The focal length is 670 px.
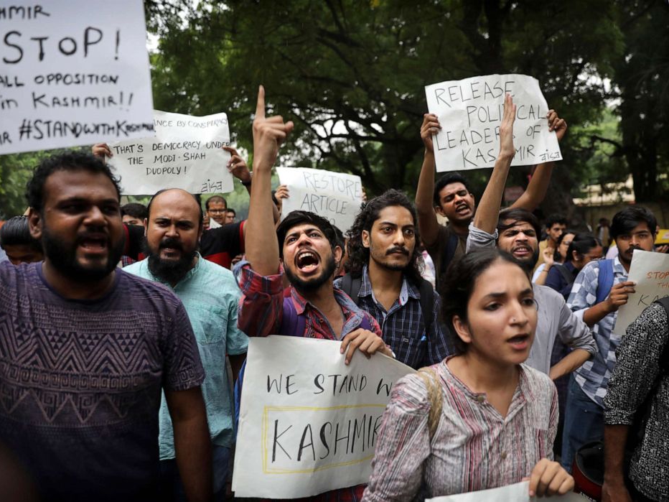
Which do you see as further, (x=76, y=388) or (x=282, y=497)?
(x=282, y=497)

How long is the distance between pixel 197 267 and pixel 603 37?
14.5 meters

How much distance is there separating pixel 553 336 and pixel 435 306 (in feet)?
2.72

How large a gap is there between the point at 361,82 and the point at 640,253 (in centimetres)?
1282

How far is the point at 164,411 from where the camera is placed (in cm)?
299

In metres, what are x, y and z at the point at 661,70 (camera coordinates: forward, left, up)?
(17.82, -8.64, 4.76)

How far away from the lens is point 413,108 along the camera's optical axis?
642 inches

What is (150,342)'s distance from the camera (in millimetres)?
2081

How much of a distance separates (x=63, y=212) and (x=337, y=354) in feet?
3.89

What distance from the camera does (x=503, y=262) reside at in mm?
2167

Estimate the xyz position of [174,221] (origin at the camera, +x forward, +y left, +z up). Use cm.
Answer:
(327, 78, 14)

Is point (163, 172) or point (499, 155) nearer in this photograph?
point (499, 155)

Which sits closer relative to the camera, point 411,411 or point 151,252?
point 411,411

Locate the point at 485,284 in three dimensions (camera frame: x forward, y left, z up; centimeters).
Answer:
(214, -48, -11)

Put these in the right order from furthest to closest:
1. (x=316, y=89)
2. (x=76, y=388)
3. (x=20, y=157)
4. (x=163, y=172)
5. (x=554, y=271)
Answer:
(x=20, y=157)
(x=316, y=89)
(x=554, y=271)
(x=163, y=172)
(x=76, y=388)

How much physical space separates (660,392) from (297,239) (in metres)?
1.57

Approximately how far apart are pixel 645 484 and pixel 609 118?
52148 mm

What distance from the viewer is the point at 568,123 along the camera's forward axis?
17365 mm

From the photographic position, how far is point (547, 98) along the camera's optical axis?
16.1m

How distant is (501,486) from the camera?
2022mm

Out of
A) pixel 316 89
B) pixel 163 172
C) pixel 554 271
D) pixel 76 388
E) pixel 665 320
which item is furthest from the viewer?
pixel 316 89

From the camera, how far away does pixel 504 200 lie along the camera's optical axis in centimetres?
1705

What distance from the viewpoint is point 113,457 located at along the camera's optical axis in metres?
2.00
